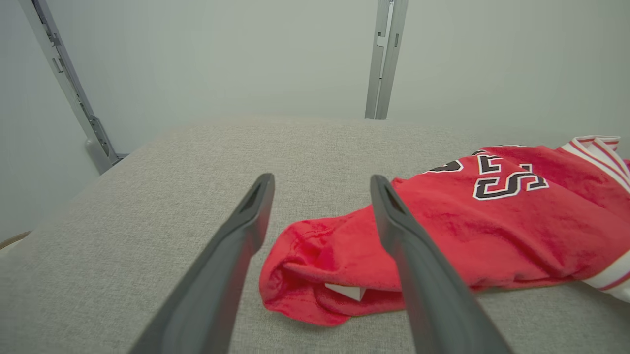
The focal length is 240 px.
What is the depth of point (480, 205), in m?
0.223
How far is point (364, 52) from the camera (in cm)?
71.6
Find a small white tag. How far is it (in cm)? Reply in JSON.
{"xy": [346, 291], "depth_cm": 17.6}
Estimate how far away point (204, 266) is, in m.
0.063
